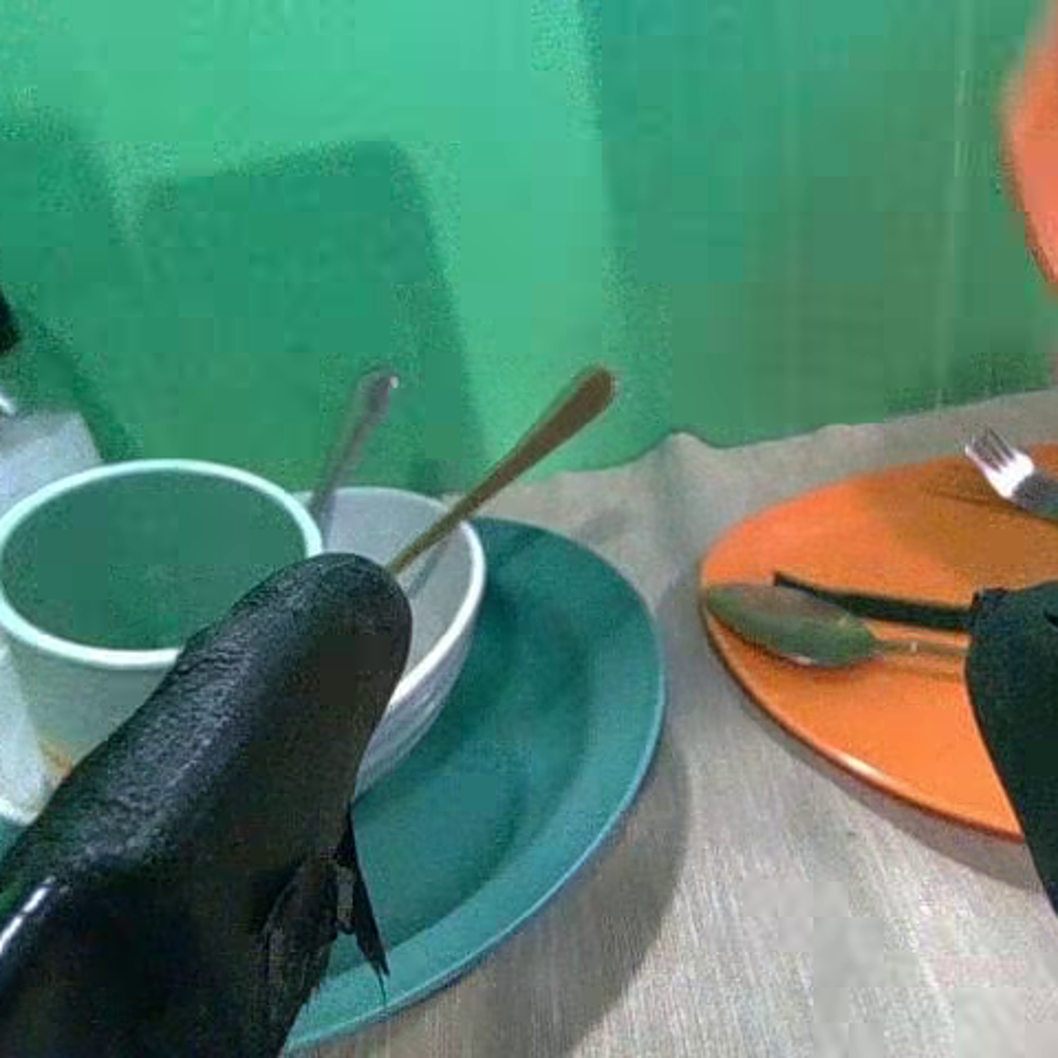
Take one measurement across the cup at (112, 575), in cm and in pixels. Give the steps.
Real span ≈ 7.4 cm
Endpoints: (12, 663), (234, 469)
Apparent span = √((234 - 12)² + (663 - 469)²) = 295 px
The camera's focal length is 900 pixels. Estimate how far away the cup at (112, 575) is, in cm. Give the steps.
Distance from the camera = focal length · real span / apparent span = 900 · 7.4 / 295 = 22.6 cm
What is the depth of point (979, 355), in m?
0.448
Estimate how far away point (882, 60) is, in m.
0.381
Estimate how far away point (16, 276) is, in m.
0.379
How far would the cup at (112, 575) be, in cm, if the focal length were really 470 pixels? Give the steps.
Distance from the camera = focal length · real span / apparent span = 470 · 7.4 / 295 = 11.8 cm
